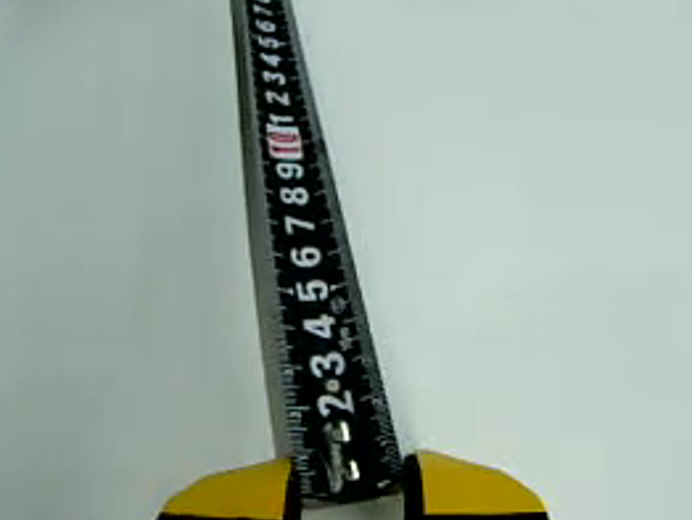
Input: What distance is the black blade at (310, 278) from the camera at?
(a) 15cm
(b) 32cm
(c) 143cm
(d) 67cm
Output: a
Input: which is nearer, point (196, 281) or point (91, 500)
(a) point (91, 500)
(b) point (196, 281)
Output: a
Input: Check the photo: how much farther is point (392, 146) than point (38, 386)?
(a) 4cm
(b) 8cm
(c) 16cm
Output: a
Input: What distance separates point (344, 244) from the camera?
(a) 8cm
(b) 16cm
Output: b
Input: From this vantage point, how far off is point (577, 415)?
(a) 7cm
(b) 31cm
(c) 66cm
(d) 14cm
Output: d
